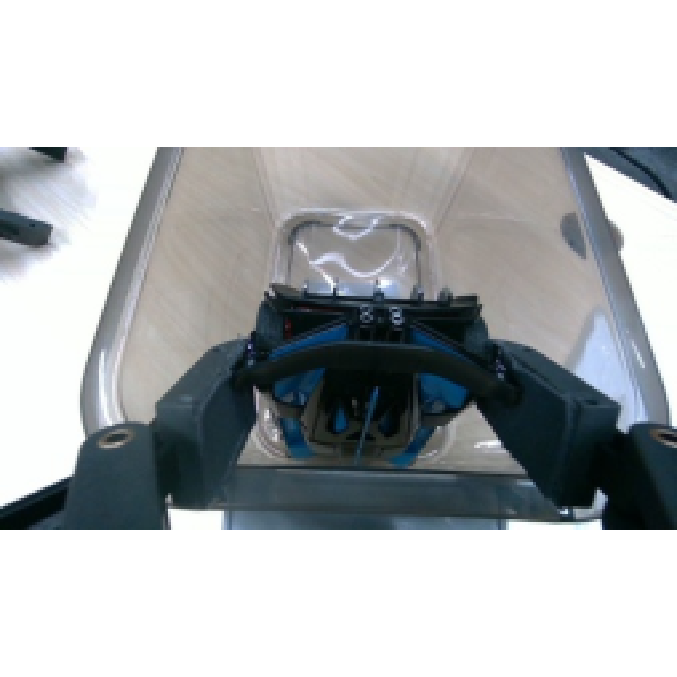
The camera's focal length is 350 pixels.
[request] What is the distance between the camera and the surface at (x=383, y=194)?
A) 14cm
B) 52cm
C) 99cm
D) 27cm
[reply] D
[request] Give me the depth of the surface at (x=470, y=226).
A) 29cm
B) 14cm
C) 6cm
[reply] A
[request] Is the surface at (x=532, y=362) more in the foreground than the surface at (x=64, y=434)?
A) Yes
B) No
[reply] A
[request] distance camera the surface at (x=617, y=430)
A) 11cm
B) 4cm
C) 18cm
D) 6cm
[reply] D
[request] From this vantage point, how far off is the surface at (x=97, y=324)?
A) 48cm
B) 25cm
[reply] B
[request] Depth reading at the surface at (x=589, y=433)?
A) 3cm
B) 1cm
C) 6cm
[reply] C
